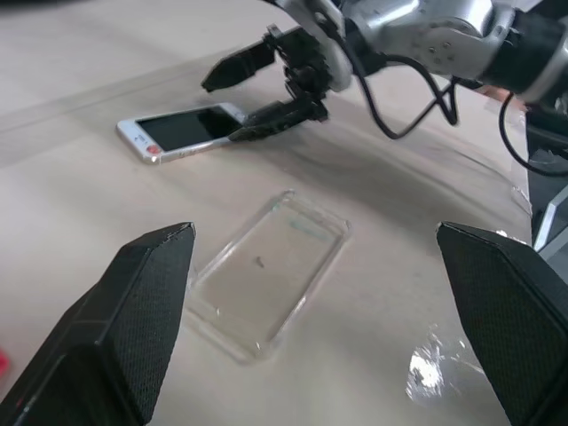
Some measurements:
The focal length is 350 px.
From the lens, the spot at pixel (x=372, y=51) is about 295mm away.
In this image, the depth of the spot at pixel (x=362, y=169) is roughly 328mm.
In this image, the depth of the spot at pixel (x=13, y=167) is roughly 227mm.
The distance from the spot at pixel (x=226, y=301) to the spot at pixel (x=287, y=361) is 46mm.
